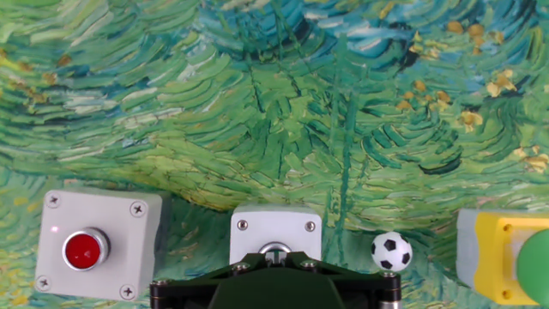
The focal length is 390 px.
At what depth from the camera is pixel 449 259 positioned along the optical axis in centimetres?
37.4

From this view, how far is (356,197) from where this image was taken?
14.56 inches

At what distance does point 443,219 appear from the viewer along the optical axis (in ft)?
1.224

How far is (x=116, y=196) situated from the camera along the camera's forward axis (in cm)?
28.0

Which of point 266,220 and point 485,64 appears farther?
point 485,64

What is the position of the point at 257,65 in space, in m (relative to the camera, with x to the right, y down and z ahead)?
(-0.019, -0.089, 0.366)

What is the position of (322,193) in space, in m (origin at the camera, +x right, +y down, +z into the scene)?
(0.042, 0.032, 0.369)

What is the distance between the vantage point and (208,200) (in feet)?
1.193

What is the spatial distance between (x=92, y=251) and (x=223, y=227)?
0.405ft

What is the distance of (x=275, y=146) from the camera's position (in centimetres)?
36.7

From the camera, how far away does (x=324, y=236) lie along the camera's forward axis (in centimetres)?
36.9

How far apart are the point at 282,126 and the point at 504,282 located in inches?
8.88

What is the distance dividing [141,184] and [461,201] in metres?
0.305

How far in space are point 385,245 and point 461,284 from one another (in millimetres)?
99

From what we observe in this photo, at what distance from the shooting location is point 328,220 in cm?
36.9

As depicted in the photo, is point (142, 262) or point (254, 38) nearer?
point (142, 262)

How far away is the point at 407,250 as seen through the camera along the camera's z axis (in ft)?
1.120

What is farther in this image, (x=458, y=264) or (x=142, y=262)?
(x=458, y=264)

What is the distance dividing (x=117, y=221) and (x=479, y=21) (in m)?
0.370

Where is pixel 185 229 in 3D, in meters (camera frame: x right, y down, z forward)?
(-0.086, 0.065, 0.363)

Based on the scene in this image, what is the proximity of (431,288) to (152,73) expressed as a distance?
1.094 ft
